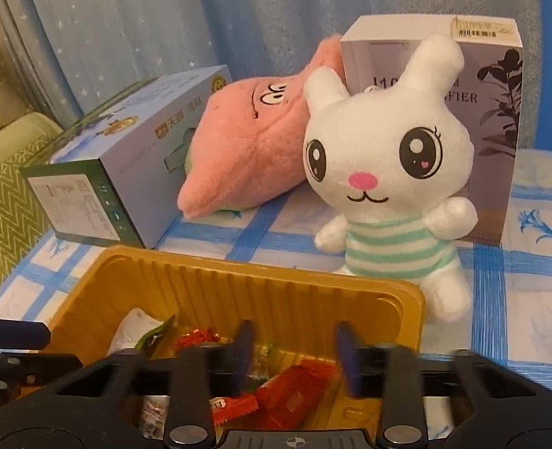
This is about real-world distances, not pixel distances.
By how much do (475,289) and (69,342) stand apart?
33.5 centimetres

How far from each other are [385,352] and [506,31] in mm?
243

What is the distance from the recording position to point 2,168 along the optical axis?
36.94 inches

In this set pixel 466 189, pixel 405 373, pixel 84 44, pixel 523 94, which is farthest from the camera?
pixel 84 44

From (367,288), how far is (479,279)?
125 mm

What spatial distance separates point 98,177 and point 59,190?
9.8 centimetres

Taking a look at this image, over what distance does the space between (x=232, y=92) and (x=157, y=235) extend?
0.182m

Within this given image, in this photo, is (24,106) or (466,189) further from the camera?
(24,106)

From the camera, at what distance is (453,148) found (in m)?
0.195

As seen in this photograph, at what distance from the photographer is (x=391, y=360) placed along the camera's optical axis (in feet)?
0.277

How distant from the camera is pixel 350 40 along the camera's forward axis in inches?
9.49

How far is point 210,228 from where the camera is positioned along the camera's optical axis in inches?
16.09

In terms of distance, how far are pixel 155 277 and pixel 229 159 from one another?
0.126 metres

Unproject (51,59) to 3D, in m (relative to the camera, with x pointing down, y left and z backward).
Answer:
(-0.572, 0.775, -0.992)

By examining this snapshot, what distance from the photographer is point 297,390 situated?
212mm

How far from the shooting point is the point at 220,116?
1.185 ft

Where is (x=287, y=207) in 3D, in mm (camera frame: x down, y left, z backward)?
(-19, -13, -404)

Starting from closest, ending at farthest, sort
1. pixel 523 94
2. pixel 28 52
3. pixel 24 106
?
pixel 523 94
pixel 28 52
pixel 24 106

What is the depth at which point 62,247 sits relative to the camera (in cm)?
45.8

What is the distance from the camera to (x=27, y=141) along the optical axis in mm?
1026

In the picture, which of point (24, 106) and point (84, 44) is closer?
point (84, 44)

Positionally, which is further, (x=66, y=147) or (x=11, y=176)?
(x=11, y=176)

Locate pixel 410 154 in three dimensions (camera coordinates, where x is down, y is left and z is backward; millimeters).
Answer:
(-41, -77, -198)
